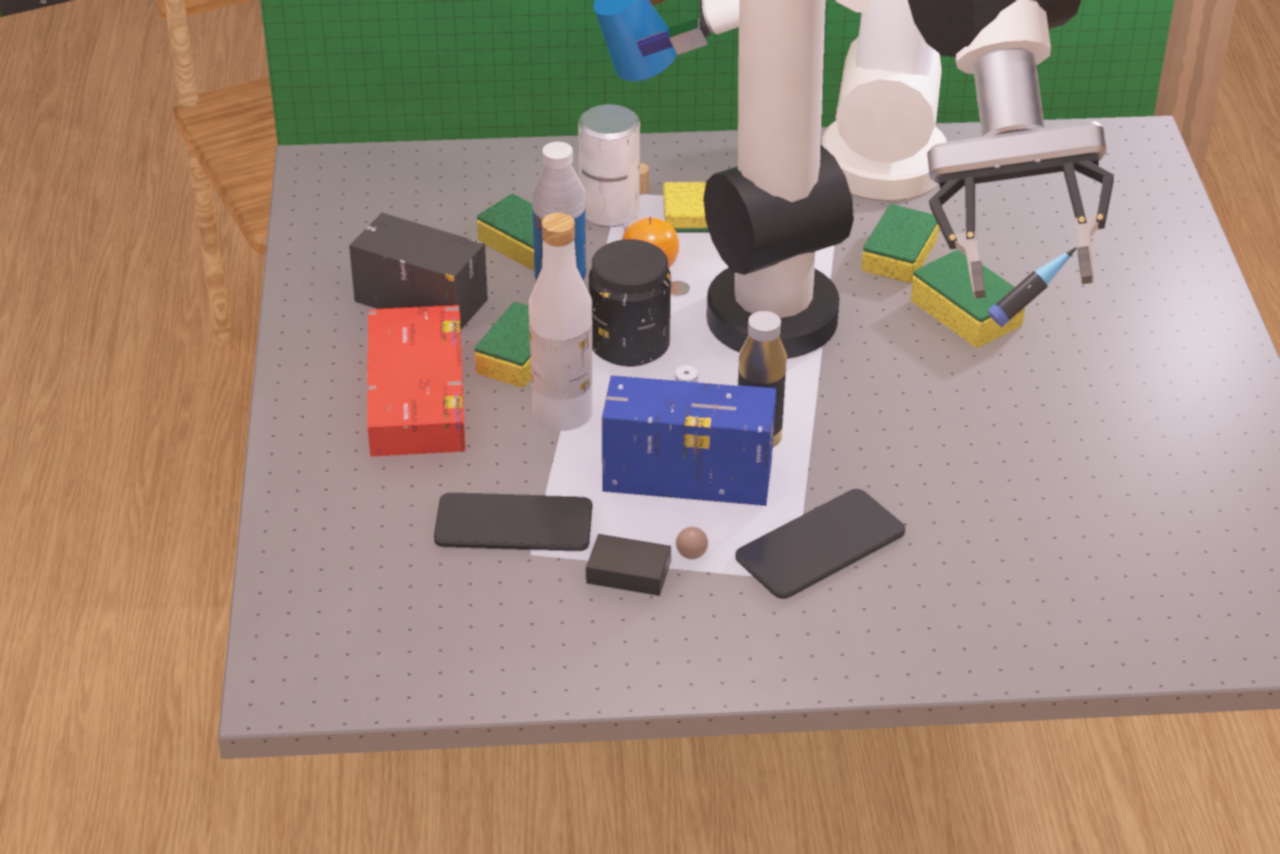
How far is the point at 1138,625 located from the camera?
6.718ft

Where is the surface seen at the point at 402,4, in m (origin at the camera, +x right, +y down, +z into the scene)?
(-0.274, -0.488, 2.627)

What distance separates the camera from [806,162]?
2218 millimetres

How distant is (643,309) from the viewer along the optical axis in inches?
89.34

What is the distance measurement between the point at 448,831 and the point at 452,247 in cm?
92.5

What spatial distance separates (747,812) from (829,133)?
92.3 centimetres

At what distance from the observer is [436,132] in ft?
9.004

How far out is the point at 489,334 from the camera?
2.306 m

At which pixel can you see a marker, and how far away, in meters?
[1027,290], 1.900 meters

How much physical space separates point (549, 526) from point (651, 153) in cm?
64.3

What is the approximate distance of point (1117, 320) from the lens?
93.89 inches

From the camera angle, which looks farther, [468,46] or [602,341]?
[468,46]

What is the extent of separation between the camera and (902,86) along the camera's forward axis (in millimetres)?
2458

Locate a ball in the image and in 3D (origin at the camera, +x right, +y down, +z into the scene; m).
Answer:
[692, 542], at (0.048, 0.106, 2.089)

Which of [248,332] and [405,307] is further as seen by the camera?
[248,332]

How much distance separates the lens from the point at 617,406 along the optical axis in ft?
6.985

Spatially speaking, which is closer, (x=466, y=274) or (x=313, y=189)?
(x=466, y=274)

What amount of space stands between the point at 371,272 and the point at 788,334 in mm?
438

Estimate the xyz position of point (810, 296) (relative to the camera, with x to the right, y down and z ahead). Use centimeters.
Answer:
(17.6, -13.5, 234.4)
